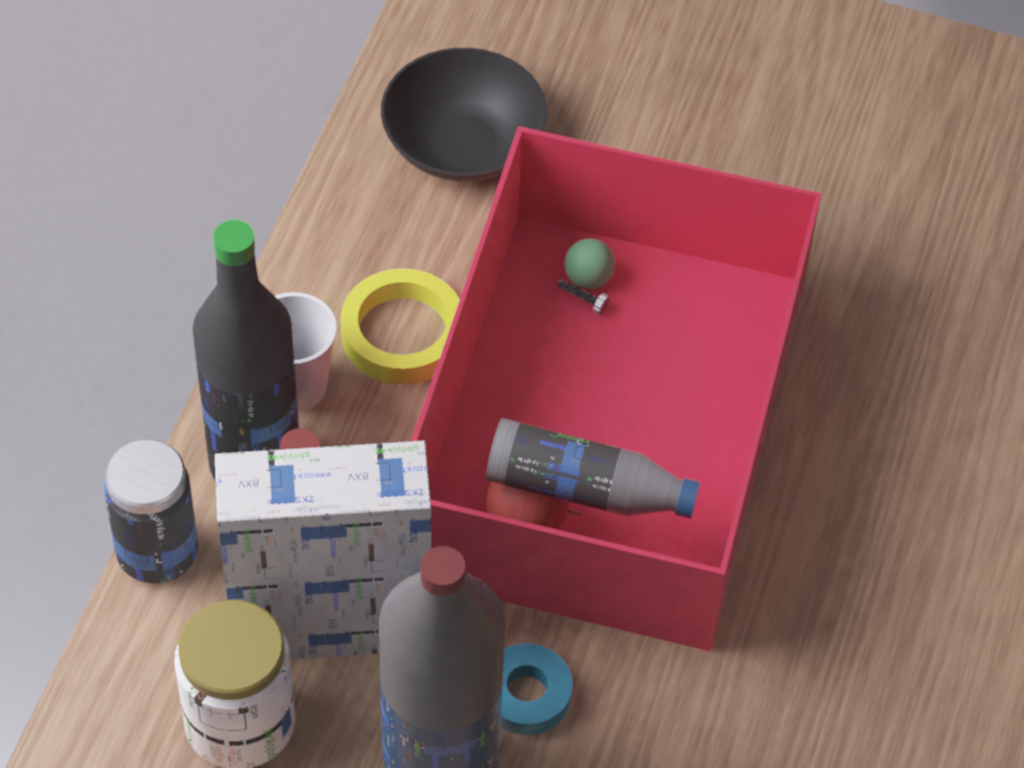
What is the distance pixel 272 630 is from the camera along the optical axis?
2.031 m

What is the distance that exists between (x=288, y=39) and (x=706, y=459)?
61.44 inches

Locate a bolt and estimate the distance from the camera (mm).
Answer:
[587,297], 2346 mm

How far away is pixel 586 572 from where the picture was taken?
212.2 cm

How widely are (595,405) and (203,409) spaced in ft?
1.105

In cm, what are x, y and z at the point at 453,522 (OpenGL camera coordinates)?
(-4.5, -10.6, -211.4)

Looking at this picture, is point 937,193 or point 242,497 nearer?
point 242,497

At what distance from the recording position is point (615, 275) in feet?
7.792

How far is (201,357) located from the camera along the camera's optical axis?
2102 millimetres

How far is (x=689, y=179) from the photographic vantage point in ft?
7.565

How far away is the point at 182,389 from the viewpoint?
131.69 inches

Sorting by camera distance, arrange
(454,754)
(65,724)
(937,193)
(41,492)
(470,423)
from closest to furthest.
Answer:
1. (454,754)
2. (65,724)
3. (470,423)
4. (937,193)
5. (41,492)

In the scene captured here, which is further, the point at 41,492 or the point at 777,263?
the point at 41,492

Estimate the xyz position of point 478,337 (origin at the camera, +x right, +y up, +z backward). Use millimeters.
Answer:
(-28, 39, -2334)

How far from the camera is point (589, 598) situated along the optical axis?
215.3cm

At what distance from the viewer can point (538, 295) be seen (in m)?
2.361

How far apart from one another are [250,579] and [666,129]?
2.151 feet

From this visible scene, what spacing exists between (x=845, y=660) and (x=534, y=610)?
249 millimetres
